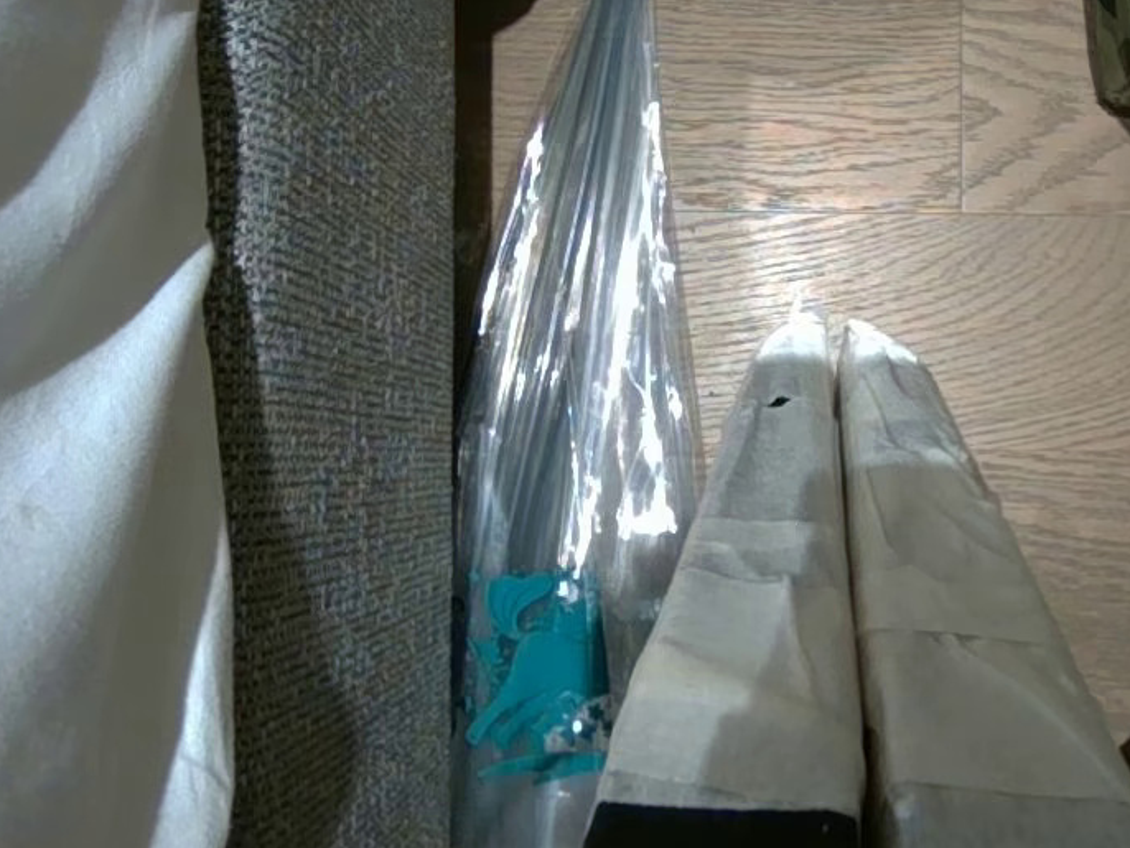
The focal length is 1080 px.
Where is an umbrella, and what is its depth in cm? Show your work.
Pixel: (577, 445)
Edge pixels: (473, 364), (689, 367)
Size in pixels = √((689 − 473)² + (367 − 364)²) = 216 px
Physical size ≈ 11.1 cm
Distance from the camera = focal length × physical size / size in pixels = 1080 × 11.1 / 216 = 55.5 cm
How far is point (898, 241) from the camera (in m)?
0.592
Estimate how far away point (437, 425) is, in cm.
45.3
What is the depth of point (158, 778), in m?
0.237
